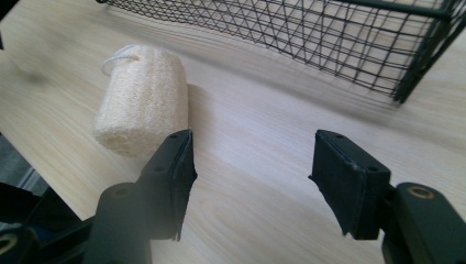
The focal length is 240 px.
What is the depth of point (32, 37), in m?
0.358
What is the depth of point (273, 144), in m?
0.180
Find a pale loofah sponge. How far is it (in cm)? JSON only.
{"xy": [143, 111], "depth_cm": 15.7}
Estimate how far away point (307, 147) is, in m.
0.172
